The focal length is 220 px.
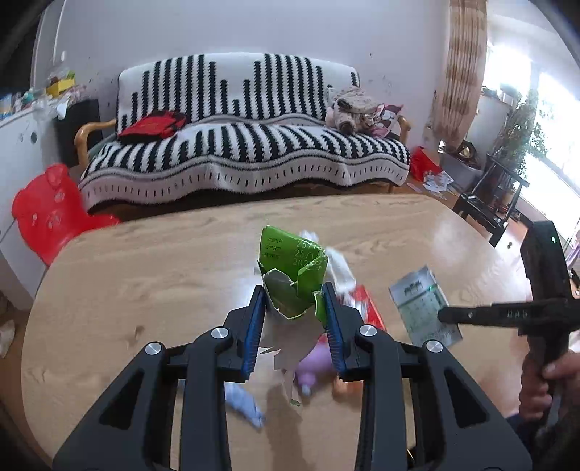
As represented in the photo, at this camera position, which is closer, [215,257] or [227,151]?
[215,257]

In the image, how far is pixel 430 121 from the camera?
72.95 inches

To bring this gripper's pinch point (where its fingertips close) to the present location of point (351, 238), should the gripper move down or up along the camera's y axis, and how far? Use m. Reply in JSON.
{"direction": "up", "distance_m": 0.028}

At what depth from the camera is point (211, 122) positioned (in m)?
1.06

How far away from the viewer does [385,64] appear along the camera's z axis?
1.35 meters

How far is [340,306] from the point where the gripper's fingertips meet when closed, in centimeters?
4.0

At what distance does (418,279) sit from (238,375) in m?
0.23

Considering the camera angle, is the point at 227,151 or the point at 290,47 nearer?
the point at 227,151

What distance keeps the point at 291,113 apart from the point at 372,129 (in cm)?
48.4

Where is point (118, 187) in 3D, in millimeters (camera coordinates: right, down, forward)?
(-670, -186, 659)

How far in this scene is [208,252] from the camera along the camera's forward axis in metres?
0.37

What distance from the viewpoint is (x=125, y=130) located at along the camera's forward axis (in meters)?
0.76

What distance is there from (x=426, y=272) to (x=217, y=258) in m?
0.32

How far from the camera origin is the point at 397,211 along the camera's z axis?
555mm

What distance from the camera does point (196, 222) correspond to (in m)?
0.44

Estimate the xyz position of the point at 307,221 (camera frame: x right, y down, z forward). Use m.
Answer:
(0.035, -0.029, 0.473)

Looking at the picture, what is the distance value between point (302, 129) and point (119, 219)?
908 mm

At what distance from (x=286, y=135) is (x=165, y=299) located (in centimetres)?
83.2

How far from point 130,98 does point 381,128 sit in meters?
1.46

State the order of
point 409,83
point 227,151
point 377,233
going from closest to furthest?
point 377,233 < point 227,151 < point 409,83

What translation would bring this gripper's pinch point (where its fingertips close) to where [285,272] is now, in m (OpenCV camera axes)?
(-0.002, -0.017, -0.027)

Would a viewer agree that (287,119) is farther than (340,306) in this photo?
Yes

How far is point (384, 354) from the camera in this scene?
0.06 meters

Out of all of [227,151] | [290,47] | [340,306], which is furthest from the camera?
[290,47]

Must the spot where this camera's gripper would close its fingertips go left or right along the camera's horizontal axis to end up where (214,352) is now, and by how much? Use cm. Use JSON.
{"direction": "left", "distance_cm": 2.7}

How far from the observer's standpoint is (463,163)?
6.206 ft

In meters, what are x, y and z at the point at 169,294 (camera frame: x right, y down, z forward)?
(-0.185, 0.090, 0.295)
